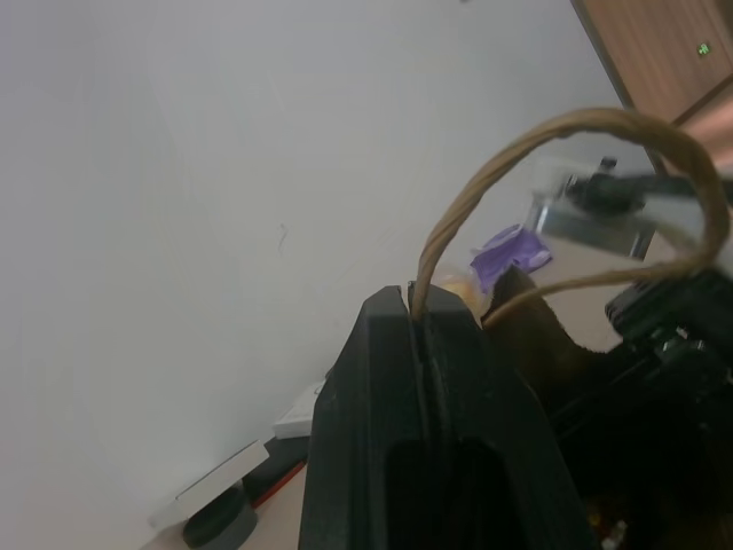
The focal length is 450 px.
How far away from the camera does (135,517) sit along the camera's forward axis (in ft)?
1.884

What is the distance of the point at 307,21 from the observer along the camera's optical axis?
810 mm

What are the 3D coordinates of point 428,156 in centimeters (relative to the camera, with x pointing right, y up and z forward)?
(11.9, 23.0, 86.0)

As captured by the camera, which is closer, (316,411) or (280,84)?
(316,411)

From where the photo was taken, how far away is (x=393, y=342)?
0.071 meters

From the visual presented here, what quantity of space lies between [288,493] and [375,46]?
76.4 centimetres

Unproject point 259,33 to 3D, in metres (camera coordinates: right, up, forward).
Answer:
(-0.186, 0.427, 0.787)

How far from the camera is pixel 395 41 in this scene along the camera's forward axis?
0.862 metres

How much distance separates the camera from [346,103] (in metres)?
0.815

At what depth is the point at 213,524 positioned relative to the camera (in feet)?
1.528

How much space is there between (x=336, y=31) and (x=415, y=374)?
2.928 ft

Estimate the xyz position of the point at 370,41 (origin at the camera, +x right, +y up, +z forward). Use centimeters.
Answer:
(0.9, 44.2, 84.4)

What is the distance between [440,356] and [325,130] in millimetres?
783

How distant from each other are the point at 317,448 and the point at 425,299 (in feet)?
0.100

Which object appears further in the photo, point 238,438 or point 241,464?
point 238,438

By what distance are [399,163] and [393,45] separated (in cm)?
23.5

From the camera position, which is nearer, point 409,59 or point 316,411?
point 316,411

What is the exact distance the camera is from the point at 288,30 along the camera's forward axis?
2.624 feet

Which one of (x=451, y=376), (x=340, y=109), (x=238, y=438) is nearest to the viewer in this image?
(x=451, y=376)

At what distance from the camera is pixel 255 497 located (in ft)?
1.703

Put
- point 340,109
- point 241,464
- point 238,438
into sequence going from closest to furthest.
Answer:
point 241,464 → point 238,438 → point 340,109

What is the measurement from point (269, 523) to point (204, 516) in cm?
7.1

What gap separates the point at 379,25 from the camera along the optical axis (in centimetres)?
85.4
